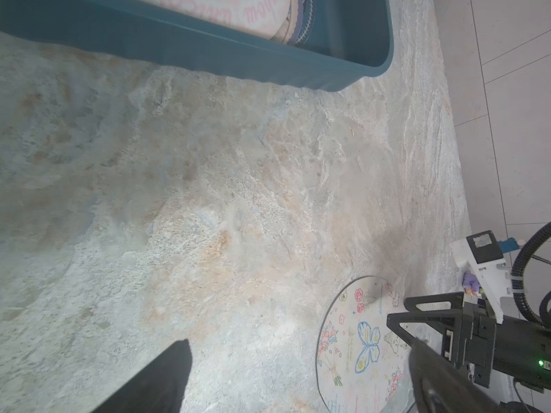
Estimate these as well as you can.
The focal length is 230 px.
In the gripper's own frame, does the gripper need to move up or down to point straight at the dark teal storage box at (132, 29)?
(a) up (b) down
(a) up

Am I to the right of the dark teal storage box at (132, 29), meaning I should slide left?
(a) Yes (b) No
(a) Yes

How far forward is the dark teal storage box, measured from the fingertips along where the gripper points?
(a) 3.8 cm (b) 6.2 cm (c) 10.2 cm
(c) 10.2 cm

